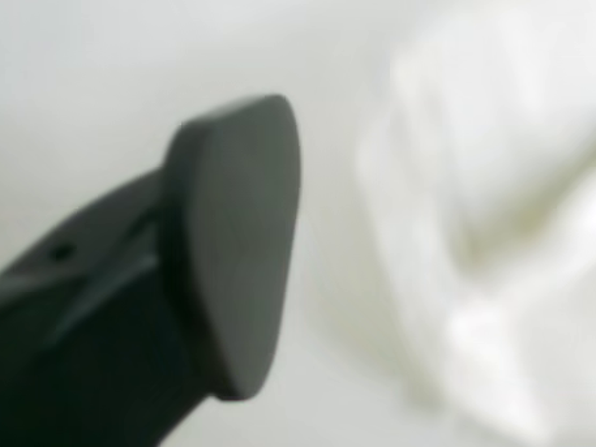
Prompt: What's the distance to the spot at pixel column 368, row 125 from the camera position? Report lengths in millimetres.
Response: 239 mm

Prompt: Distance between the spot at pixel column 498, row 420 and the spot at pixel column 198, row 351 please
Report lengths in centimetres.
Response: 18 cm

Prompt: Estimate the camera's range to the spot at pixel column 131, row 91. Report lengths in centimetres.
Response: 29 cm

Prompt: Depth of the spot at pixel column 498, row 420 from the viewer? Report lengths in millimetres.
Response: 242 mm

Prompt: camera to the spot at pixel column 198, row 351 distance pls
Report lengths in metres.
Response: 0.09 m

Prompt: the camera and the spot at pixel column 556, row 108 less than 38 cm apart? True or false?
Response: true

